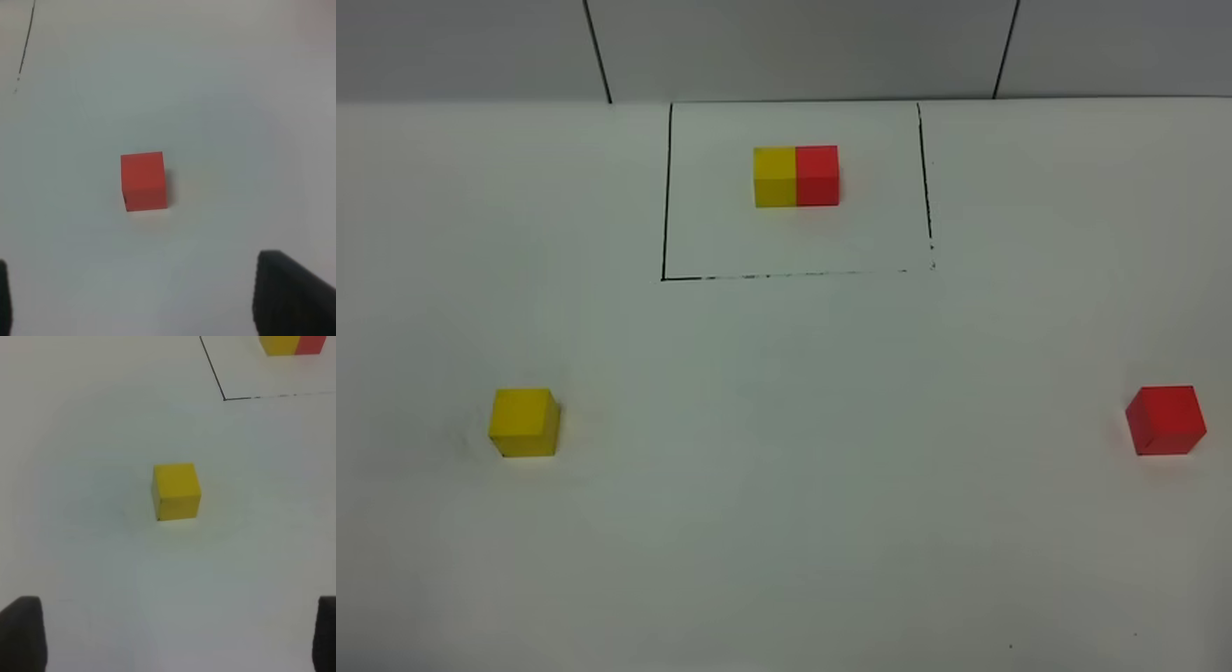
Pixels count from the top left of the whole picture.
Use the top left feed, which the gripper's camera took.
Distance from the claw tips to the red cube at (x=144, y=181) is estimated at 10 in.
